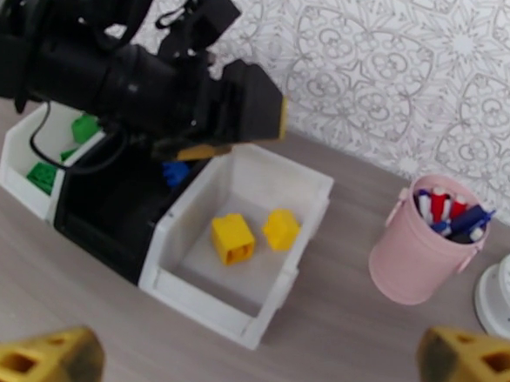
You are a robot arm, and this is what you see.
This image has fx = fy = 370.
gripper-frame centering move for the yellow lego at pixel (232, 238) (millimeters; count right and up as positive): [-34, -135]
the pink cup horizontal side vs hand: right
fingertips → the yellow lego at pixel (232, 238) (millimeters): 270
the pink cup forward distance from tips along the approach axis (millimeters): 192
